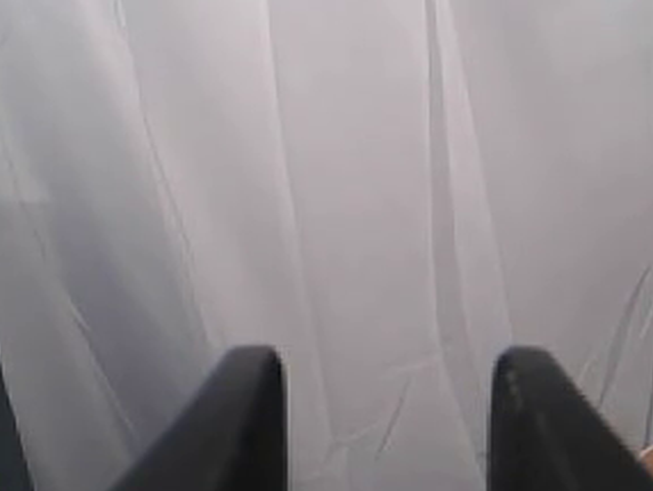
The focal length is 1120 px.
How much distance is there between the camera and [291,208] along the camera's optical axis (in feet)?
2.800

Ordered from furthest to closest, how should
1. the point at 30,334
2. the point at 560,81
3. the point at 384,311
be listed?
the point at 30,334
the point at 384,311
the point at 560,81

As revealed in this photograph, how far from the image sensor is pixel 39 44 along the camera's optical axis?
0.870 metres

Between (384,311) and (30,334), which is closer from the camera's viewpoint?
(384,311)

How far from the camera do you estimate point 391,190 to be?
837 millimetres

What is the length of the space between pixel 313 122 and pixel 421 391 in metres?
0.224

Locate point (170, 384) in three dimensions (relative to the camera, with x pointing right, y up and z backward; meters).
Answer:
(-0.126, -0.112, -0.940)

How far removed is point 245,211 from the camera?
0.863 m

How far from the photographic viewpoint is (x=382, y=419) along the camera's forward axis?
89.0 cm

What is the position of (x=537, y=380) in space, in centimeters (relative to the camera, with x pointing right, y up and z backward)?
(2.0, -1.3, -10.7)

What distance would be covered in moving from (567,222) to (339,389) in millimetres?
220

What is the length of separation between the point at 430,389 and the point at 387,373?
0.035 meters

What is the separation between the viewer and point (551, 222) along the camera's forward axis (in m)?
0.826

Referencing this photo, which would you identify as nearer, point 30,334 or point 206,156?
point 206,156

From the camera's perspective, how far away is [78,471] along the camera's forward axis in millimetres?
1008

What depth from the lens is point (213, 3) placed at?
82.4 cm

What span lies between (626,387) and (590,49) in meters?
0.257

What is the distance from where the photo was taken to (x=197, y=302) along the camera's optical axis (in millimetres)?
895

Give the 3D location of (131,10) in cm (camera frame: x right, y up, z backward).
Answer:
(-14.7, 17.6, -83.8)

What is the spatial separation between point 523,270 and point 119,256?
318 mm

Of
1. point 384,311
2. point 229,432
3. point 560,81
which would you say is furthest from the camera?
point 384,311

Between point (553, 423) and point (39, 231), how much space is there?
34.35 inches
